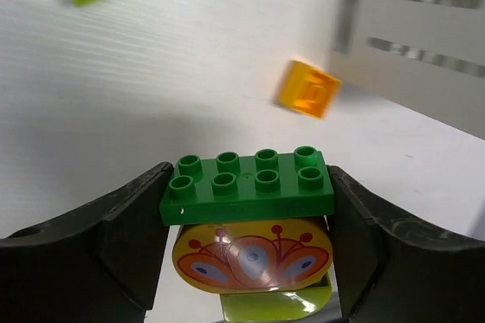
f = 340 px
* **the green brick at pixel 269,184 range from camera (cm):** 12
* **length (the green brick at pixel 269,184) (cm):** 6
